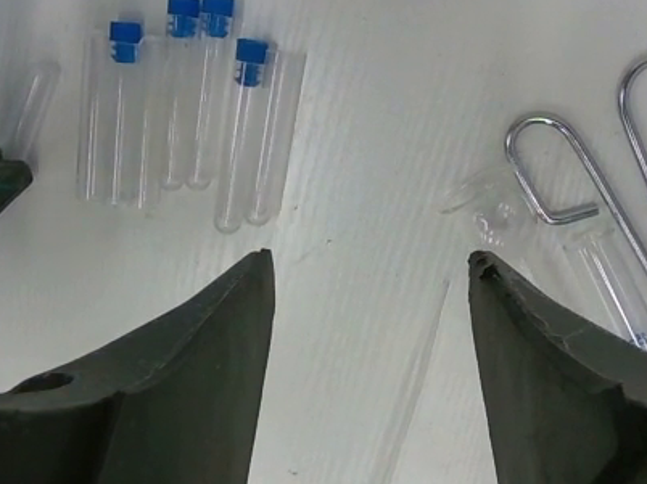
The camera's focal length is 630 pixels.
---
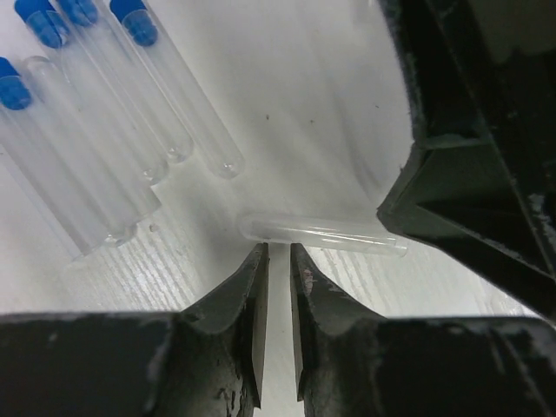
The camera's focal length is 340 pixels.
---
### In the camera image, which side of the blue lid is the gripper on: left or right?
Right

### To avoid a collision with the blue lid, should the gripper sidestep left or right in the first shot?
Right

